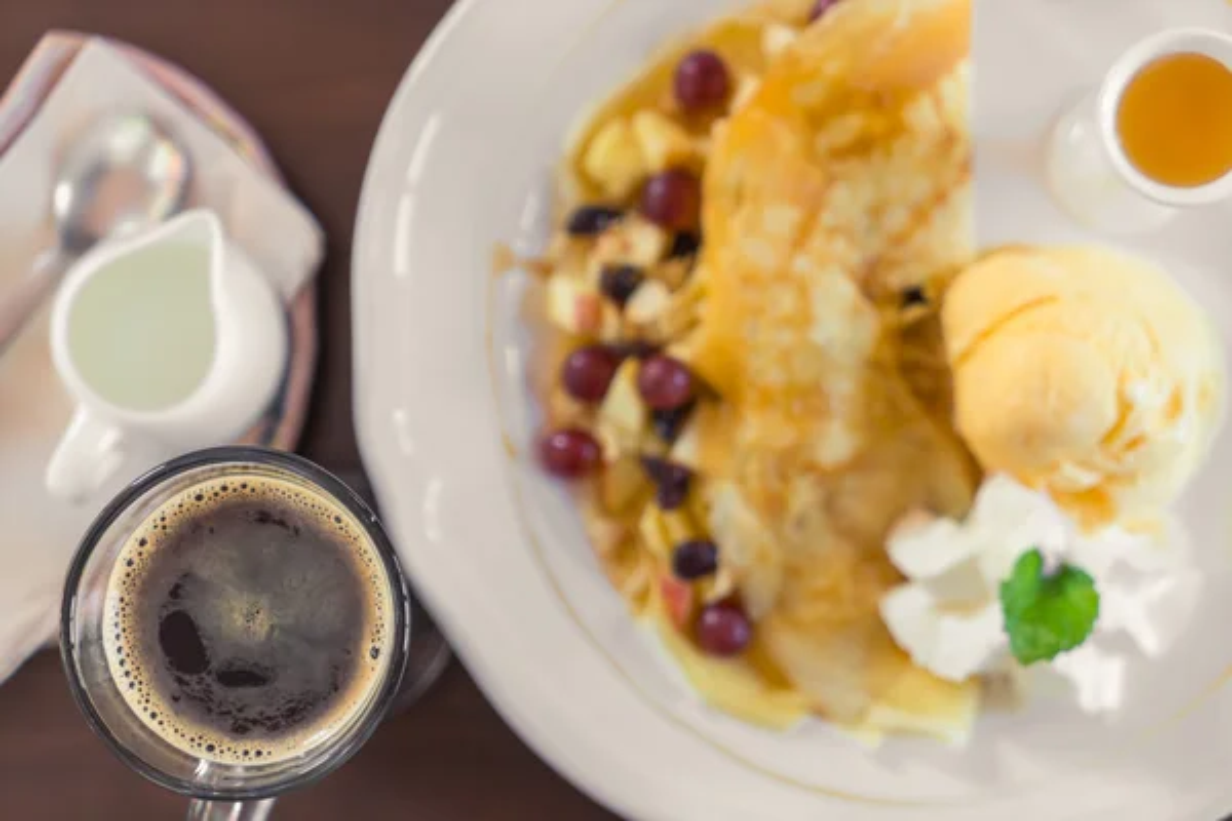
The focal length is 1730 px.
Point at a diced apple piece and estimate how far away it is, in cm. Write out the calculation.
Position in the image: (617, 161)
Edges: (610, 124), (621, 198)
Apparent size = sqrt((621 - 610)^2 + (198 - 124)^2) = 75 px
True size ≈ 1.8 cm
Distance = focal length * true size / apparent size = 1730 * 1.8 / 75 = 41.5 cm
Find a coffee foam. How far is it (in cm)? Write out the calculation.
Position in the image: (146, 620)
Edges: (105, 641), (391, 596)
Apparent size = sqrt((391 - 105)^2 + (641 - 596)^2) = 290 px
True size ≈ 6.3 cm
Distance = focal length * true size / apparent size = 1730 * 6.3 / 290 = 37.6 cm
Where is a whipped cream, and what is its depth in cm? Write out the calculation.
Position in the image: (992, 551)
Edges: (890, 592), (1194, 604)
Apparent size = sqrt((1194 - 890)^2 + (604 - 592)^2) = 304 px
True size ≈ 7.2 cm
Distance = focal length * true size / apparent size = 1730 * 7.2 / 304 = 41.0 cm
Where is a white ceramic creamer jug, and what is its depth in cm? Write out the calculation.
Position in the image: (161, 349)
Edges: (58, 495), (233, 245)
Apparent size = sqrt((233 - 58)^2 + (495 - 245)^2) = 305 px
True size ≈ 7.0 cm
Distance = focal length * true size / apparent size = 1730 * 7.0 / 305 = 39.7 cm
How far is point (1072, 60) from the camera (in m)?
0.420
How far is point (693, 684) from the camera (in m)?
0.411
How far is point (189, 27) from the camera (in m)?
0.420
